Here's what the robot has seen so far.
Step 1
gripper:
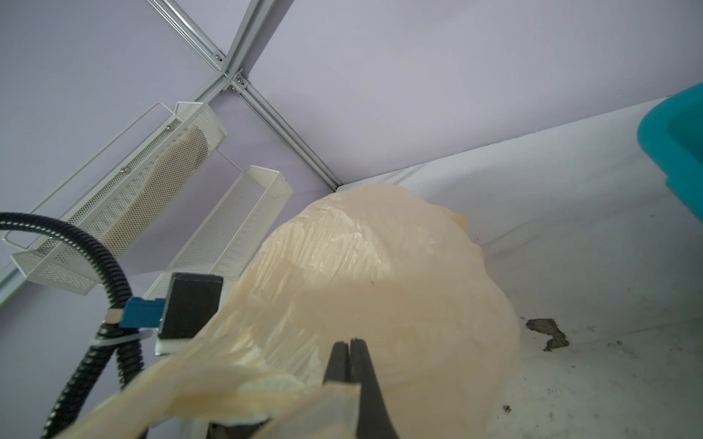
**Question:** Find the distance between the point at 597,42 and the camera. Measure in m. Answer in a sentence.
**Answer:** In this image, the depth of the point at 597,42 is roughly 0.282 meters.

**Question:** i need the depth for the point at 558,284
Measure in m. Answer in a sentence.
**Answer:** Looking through the camera, the point at 558,284 is about 0.240 meters away.

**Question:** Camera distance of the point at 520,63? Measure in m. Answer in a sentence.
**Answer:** Measured from the camera, the point at 520,63 is 0.330 meters away.

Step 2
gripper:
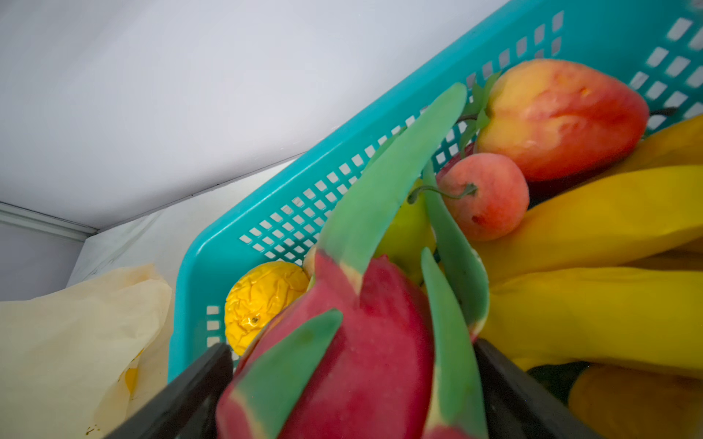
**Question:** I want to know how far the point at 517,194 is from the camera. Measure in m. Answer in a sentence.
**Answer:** The camera's distance to the point at 517,194 comes out to 0.117 meters.

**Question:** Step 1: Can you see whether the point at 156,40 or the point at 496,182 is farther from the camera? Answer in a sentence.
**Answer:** Given the point at 156,40 and the point at 496,182, the farther one from the lens is the point at 156,40.

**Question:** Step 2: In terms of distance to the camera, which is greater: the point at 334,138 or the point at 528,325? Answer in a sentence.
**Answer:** As for the point at 334,138 and the point at 528,325, the farther away is the point at 334,138.

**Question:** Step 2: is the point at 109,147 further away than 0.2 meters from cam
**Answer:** Yes

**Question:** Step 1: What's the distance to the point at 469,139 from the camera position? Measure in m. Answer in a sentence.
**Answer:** The camera sees the point at 469,139 at a depth of 0.451 meters.

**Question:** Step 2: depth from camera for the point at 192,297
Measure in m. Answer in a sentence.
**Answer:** Looking through the camera, the point at 192,297 is about 0.179 meters away.

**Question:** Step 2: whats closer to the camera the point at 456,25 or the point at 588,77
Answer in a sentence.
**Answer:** When the point at 456,25 and the point at 588,77 are compared by distance to the camera, the closer is the point at 588,77.

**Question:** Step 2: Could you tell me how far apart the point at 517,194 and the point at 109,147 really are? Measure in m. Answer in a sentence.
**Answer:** Measured in 3D, the distance from the point at 517,194 to the point at 109,147 is 0.488 meters.

